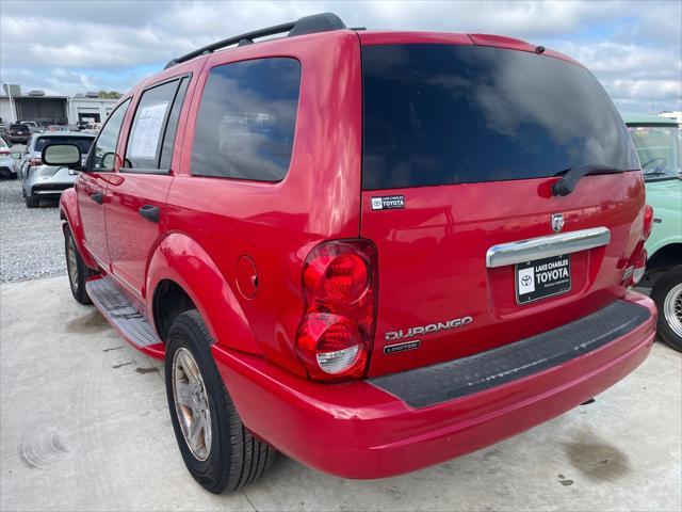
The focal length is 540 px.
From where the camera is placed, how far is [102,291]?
14.3 feet

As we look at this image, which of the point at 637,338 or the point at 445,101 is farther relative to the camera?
the point at 637,338

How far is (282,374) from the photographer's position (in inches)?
75.4

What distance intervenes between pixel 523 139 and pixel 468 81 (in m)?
0.33

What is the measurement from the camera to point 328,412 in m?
1.74

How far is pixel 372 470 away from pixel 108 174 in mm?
2857

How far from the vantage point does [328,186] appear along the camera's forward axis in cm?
177

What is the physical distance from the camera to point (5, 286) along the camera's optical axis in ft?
20.2

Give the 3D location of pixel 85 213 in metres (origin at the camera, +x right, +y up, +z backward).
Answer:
(-2.08, 0.34, -4.38)

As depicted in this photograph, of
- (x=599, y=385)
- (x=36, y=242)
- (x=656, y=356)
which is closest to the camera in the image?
(x=599, y=385)

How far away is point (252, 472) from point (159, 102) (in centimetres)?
210

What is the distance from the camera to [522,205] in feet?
6.77

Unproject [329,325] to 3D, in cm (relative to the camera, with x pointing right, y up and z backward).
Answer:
(-4, -23, -178)

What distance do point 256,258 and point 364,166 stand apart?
523 mm

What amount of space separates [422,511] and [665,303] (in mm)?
3005

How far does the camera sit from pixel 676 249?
4.39 m

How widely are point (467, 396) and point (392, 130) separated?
0.95 meters

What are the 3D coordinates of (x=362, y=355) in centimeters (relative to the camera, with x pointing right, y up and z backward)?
(7, -34, -183)

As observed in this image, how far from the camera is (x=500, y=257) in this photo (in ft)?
6.61

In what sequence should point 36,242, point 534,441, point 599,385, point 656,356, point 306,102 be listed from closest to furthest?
point 306,102, point 599,385, point 534,441, point 656,356, point 36,242

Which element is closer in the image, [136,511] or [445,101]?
[445,101]

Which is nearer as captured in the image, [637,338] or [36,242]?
[637,338]

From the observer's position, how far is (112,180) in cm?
354
